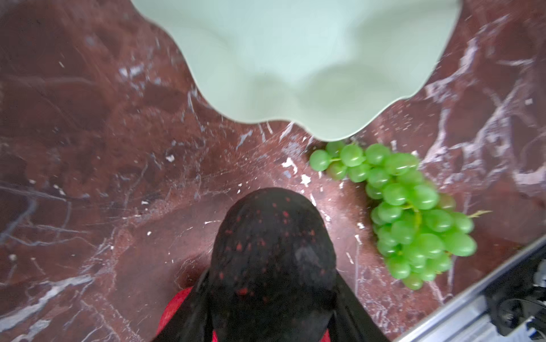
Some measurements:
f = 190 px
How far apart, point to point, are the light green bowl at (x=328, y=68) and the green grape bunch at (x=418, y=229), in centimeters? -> 16 centimetres
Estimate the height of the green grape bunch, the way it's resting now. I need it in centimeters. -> 7 centimetres
